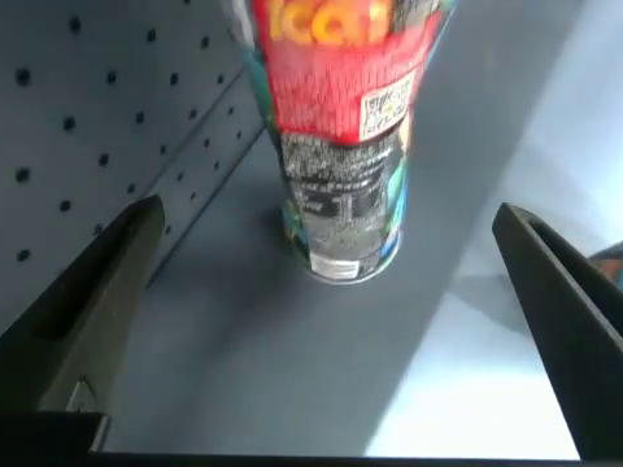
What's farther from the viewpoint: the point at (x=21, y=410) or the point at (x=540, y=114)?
The point at (x=540, y=114).

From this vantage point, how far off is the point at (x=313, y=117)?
The depth is 119 mm.

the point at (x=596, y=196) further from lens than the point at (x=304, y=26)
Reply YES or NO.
YES

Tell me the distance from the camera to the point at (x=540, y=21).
About 327 mm from the camera.

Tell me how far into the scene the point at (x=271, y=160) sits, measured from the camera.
Close to 277 mm.

